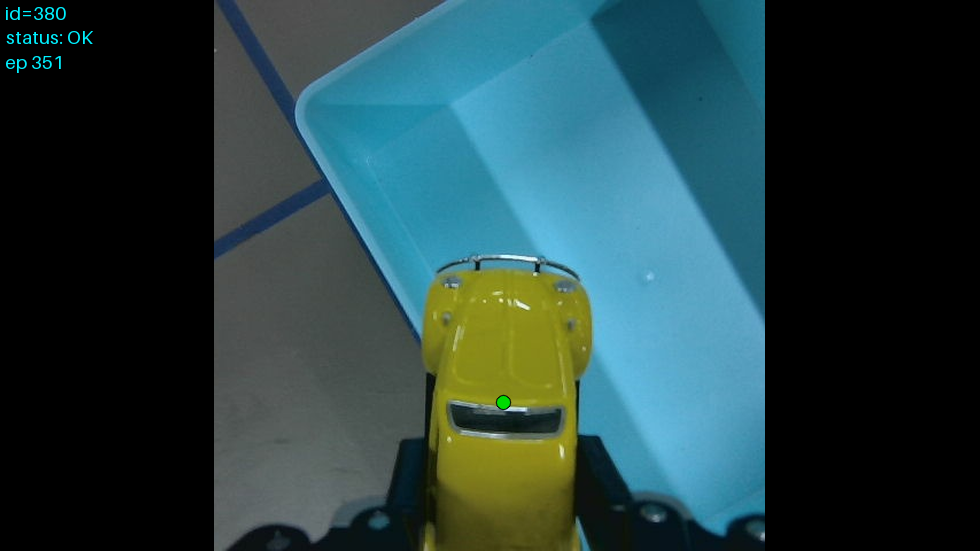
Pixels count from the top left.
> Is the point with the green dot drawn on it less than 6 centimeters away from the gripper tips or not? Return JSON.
{"estimate": true}
